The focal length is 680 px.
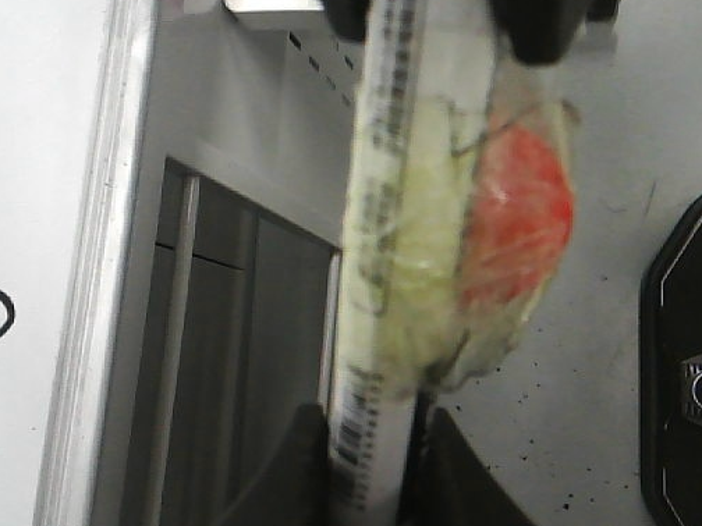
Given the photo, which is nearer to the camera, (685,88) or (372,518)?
(372,518)

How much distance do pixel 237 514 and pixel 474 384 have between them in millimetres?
956

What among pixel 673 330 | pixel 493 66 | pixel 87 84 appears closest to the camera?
pixel 493 66

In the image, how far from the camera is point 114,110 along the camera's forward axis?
0.280m

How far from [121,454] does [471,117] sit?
25.7cm

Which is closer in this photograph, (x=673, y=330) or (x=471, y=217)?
(x=471, y=217)

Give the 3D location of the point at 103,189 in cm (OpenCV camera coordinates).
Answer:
(-9.7, -2.9, 27.6)

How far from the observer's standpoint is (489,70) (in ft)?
0.240

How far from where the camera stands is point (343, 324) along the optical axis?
0.291 ft

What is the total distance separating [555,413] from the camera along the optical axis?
0.960m

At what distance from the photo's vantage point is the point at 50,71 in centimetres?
26.6

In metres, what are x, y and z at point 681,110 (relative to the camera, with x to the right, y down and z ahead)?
(0.473, -0.218, 0.975)

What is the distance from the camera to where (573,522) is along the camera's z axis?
3.051 ft

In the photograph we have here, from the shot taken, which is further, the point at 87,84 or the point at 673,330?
the point at 673,330

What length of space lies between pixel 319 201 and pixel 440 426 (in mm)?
498

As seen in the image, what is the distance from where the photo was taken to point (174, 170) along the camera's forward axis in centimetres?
37.6

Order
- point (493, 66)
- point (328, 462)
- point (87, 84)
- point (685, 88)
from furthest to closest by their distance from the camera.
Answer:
point (685, 88), point (87, 84), point (328, 462), point (493, 66)

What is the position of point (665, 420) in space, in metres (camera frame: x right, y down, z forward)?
(0.378, 0.190, 0.819)

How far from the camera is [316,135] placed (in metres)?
0.588

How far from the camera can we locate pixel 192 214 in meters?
0.400

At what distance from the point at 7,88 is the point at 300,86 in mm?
319
